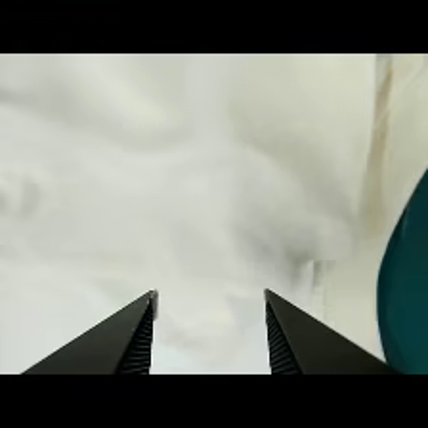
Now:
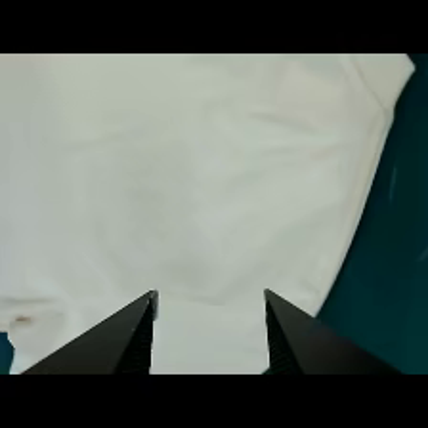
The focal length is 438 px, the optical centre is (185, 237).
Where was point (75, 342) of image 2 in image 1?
on the gripper
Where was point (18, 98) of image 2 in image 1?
out of view
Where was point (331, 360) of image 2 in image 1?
on the gripper
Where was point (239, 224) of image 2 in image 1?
out of view
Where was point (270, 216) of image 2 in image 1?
out of view
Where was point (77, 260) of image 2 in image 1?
out of view
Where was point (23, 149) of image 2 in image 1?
out of view
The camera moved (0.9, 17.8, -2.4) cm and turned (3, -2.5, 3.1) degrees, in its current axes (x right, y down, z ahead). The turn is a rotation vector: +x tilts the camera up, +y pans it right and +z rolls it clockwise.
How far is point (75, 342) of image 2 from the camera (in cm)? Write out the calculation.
Same point in image 1: it moves with the camera, so can't triangulate
Depth by eye ≈ 12.0 cm
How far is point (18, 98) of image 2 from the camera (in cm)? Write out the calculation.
Same point in image 1: out of view, so can't triangulate
Depth by eye ≈ 33.4 cm
